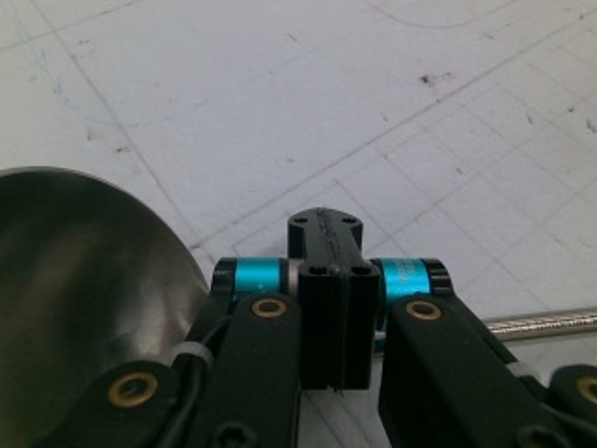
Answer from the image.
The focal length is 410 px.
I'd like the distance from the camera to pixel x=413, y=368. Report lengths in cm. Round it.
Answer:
6 cm
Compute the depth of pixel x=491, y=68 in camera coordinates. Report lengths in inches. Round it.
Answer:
6 in
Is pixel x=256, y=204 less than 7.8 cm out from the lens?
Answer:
no
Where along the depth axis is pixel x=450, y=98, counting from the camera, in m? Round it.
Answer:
0.15 m
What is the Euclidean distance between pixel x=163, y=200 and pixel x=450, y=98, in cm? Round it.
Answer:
11 cm
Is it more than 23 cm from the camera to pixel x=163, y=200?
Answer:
no
